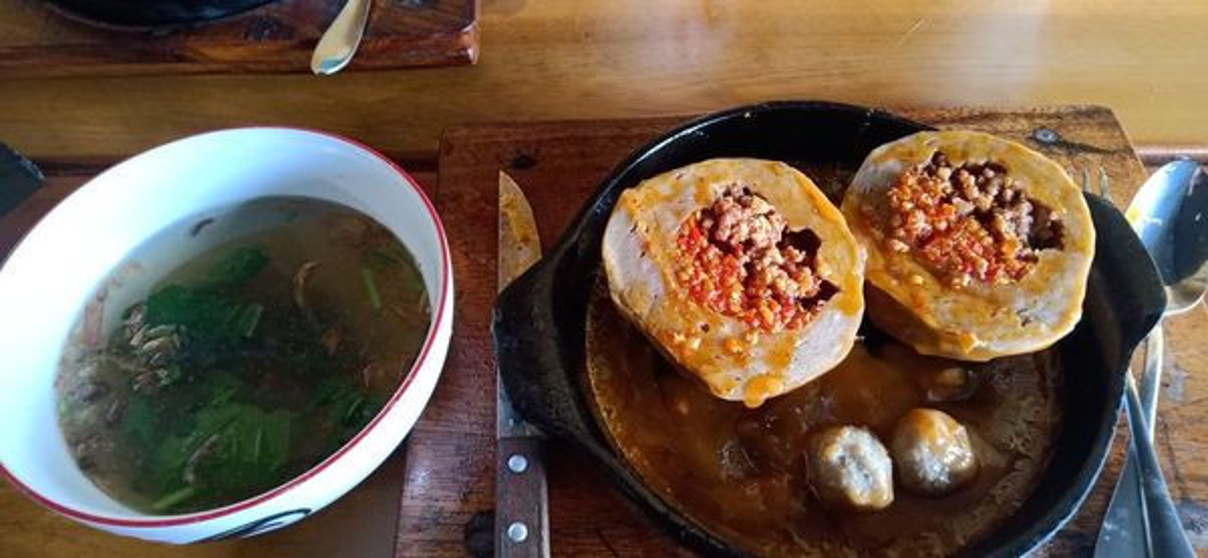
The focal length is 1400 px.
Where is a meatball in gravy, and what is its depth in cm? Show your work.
Position in the image: (933, 452)
Opposite edges: (907, 413), (957, 488)
Span in pixels = sqrt((957 - 907)**2 + (488 - 413)**2) = 90 px
True span ~ 2.9 cm
Depth = focal length * true span / span in pixels = 1400 * 2.9 / 90 = 45.1 cm
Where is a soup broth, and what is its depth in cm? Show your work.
Position in the image: (242, 359)
Opposite edges: (77, 460), (411, 258)
Span in pixels = sqrt((411 - 77)**2 + (460 - 258)**2) = 390 px
True span ~ 13.3 cm
Depth = focal length * true span / span in pixels = 1400 * 13.3 / 390 = 47.7 cm
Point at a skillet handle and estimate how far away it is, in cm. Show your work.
Position in the image: (538, 355)
Opposite edges: (520, 276), (558, 436)
Span in pixels = sqrt((558 - 520)**2 + (436 - 276)**2) = 164 px
True span ~ 5.4 cm
Depth = focal length * true span / span in pixels = 1400 * 5.4 / 164 = 46.1 cm
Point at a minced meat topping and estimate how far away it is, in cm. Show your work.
Position in the image: (969, 222)
Opposite edges: (888, 200), (1062, 246)
Span in pixels = sqrt((1062 - 888)**2 + (246 - 200)**2) = 180 px
True span ~ 6.2 cm
Depth = focal length * true span / span in pixels = 1400 * 6.2 / 180 = 48.2 cm
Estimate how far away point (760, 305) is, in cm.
46.3
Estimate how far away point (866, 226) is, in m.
0.486
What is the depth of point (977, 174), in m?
0.492
